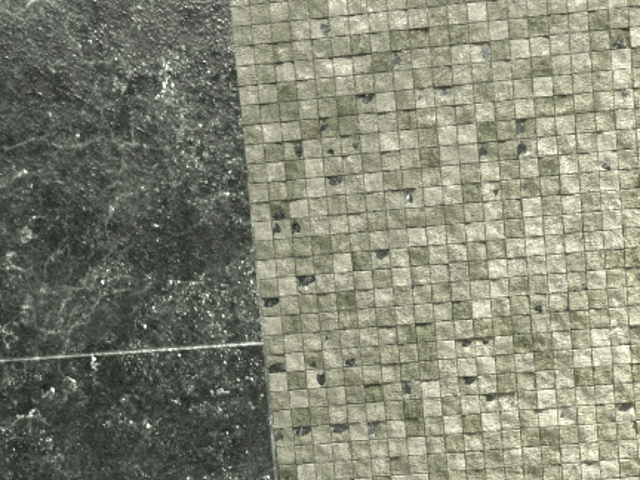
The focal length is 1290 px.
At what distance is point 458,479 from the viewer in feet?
4.53

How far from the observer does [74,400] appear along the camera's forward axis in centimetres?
143

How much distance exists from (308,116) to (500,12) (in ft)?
0.74

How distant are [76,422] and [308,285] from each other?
0.99 feet

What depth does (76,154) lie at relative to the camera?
1411 millimetres

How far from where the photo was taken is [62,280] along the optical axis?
4.66ft

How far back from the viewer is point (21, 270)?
1.43 metres

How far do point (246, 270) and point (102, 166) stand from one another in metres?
0.19

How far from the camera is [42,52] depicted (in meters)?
1.41

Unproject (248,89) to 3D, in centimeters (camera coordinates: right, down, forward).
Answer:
(-7, -16, 138)

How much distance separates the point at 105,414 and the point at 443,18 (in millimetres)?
560

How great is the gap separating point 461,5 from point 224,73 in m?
0.26

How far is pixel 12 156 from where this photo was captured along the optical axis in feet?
4.66

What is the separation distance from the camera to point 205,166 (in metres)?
1.40

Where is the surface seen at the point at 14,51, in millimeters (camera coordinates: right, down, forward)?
(-324, -199, 1413)

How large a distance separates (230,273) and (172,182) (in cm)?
11

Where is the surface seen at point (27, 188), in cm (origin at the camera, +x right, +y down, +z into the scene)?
(-31, -5, 142)

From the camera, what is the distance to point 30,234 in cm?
142
